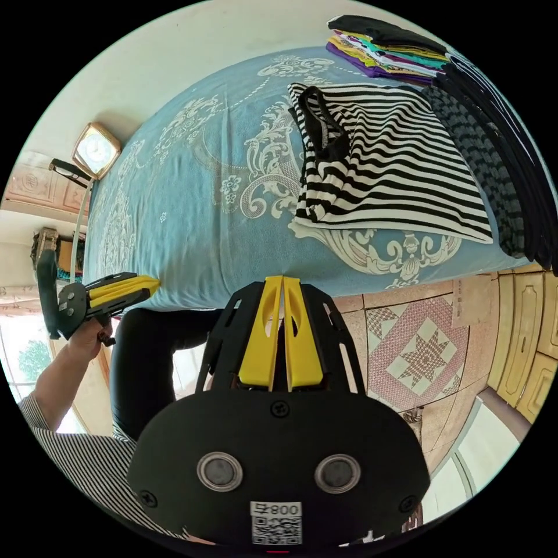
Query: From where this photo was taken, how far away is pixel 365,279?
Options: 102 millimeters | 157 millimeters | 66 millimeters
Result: 157 millimeters
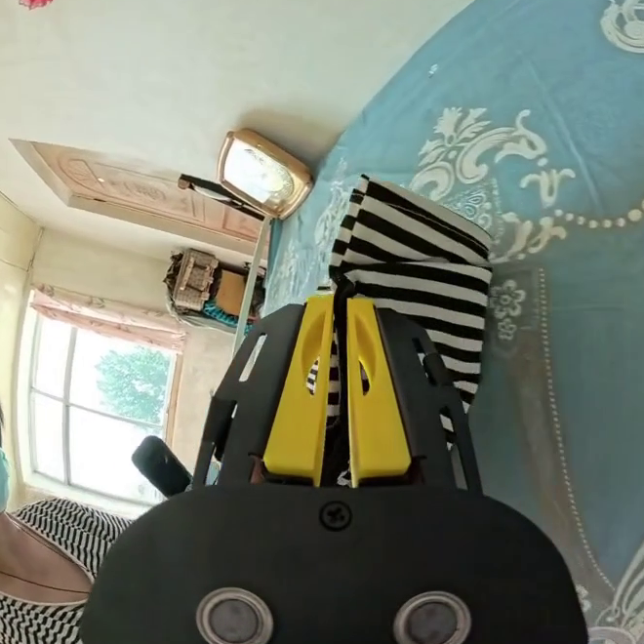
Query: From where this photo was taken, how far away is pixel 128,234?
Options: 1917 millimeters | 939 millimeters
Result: 1917 millimeters
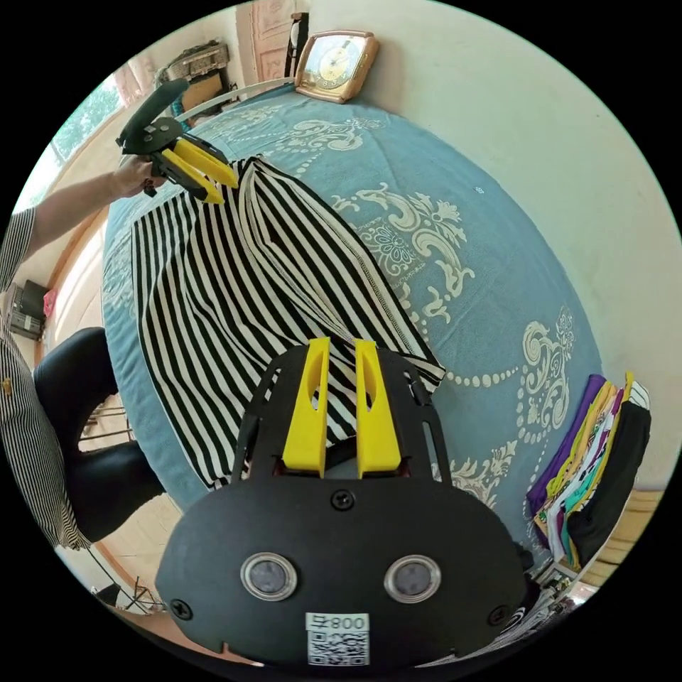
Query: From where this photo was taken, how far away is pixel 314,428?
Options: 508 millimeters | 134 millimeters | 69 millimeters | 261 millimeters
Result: 69 millimeters
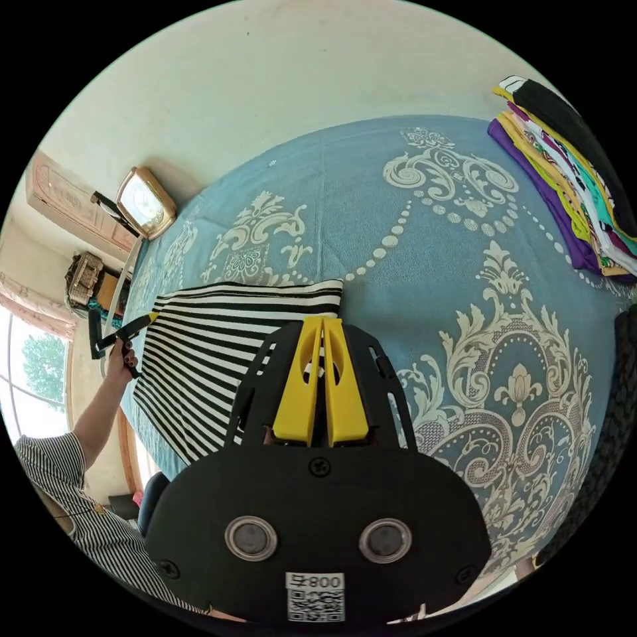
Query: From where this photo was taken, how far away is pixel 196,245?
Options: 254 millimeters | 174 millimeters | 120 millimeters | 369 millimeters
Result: 369 millimeters
